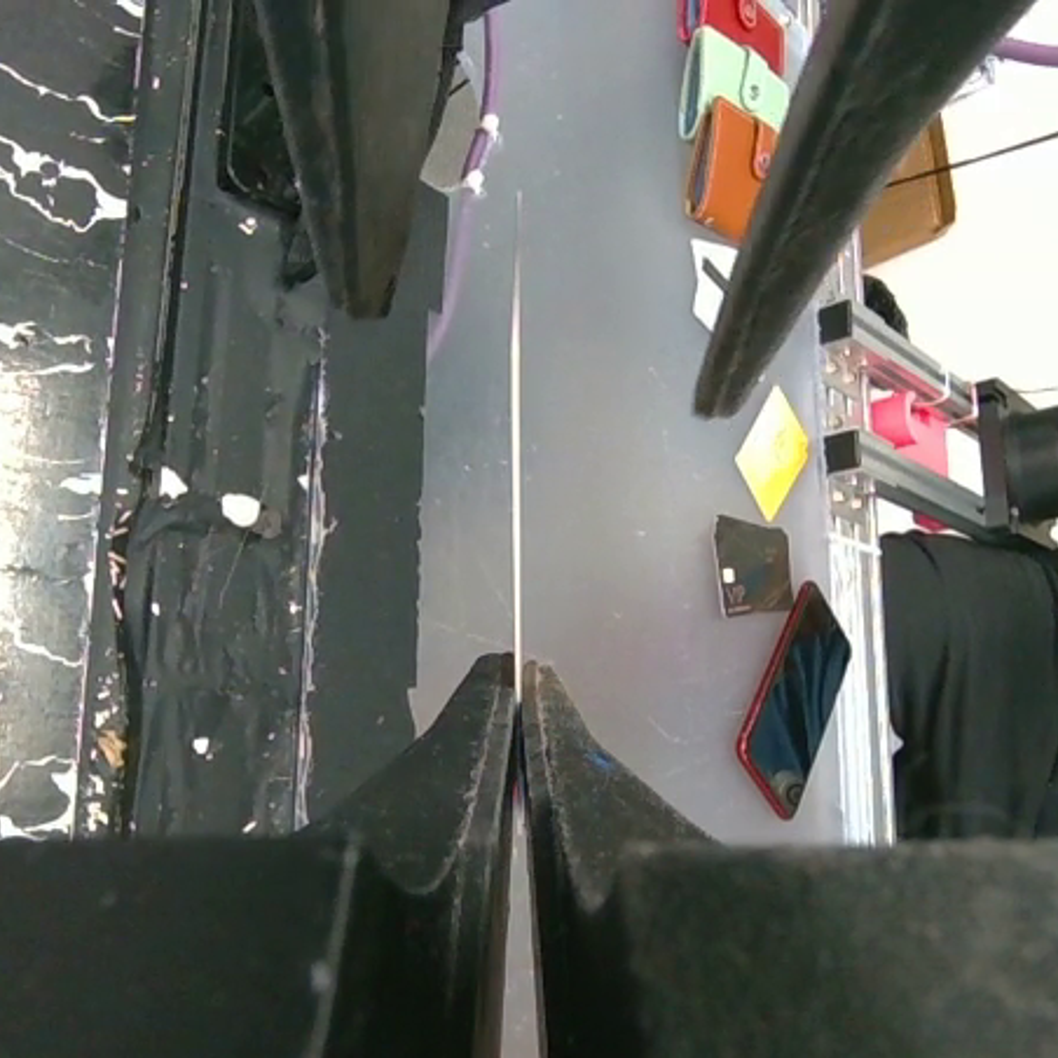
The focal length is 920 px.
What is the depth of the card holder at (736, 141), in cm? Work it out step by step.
Actual size: about 8.3 cm
Edges: (704, 226), (746, 116)
Apparent size = sqrt((746 - 704)^2 + (226 - 116)^2) = 118 px
Distance from the camera = focal length * actual size / apparent size = 920 * 8.3 / 118 = 64.7 cm
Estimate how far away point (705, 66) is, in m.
0.60
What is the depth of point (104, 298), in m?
0.33
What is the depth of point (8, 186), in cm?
31.1
